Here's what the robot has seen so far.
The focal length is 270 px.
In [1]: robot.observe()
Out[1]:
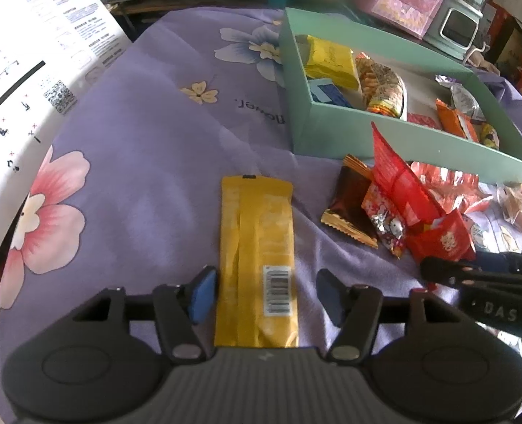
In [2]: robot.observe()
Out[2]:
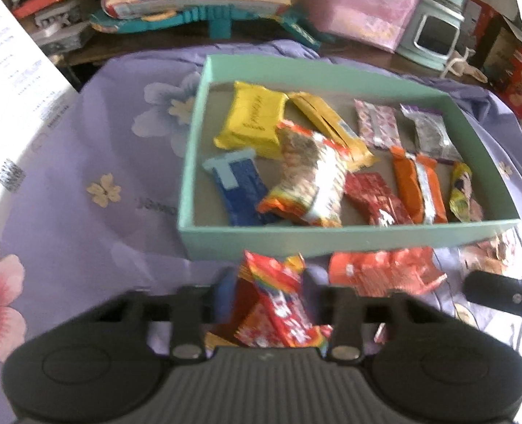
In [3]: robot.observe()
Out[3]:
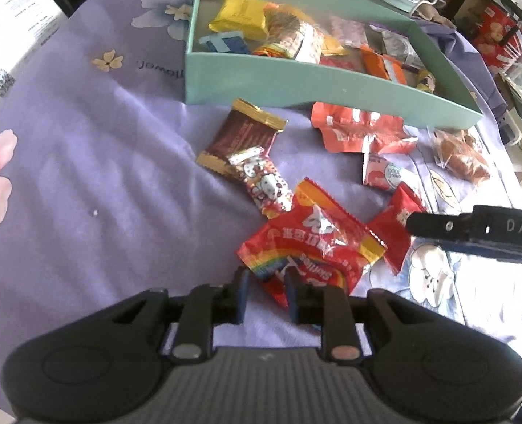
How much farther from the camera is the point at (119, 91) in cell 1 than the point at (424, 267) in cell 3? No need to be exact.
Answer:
34 millimeters
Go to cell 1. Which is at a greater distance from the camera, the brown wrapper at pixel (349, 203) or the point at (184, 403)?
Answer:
the brown wrapper at pixel (349, 203)
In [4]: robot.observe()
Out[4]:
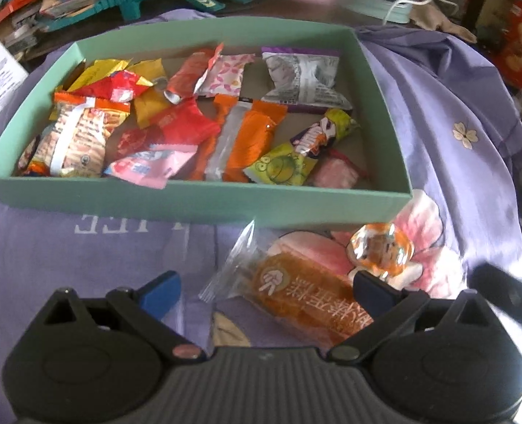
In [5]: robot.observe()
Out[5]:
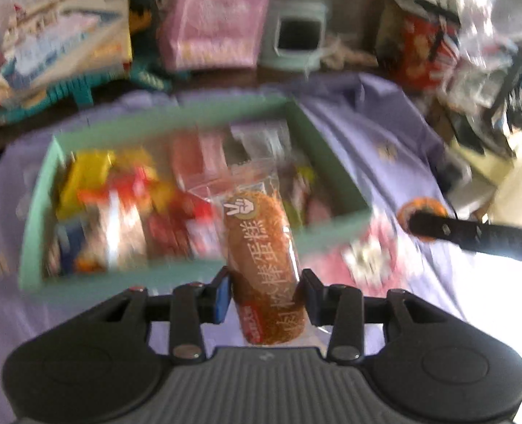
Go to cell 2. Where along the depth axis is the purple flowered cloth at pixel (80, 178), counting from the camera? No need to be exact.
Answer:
243 millimeters
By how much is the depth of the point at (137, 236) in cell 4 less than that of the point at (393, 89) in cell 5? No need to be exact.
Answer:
292 millimeters
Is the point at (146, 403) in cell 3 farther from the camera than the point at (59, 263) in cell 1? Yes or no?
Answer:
no
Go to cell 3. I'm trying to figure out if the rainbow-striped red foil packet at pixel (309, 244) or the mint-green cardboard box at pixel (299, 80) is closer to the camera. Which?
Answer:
the rainbow-striped red foil packet
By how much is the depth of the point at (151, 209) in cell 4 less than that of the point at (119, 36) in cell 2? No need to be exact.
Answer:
224 millimeters
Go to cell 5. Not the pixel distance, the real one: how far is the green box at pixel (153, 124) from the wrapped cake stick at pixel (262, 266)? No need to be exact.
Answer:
318 millimeters
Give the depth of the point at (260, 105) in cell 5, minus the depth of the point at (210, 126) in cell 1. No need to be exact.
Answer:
172 millimeters
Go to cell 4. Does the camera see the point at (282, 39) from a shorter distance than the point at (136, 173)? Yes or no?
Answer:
no
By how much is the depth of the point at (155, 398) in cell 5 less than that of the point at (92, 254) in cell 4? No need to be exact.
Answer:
145 millimeters
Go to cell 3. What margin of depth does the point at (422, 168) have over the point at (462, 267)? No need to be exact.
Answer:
38 millimeters
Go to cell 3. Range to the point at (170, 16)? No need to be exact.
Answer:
278 millimeters
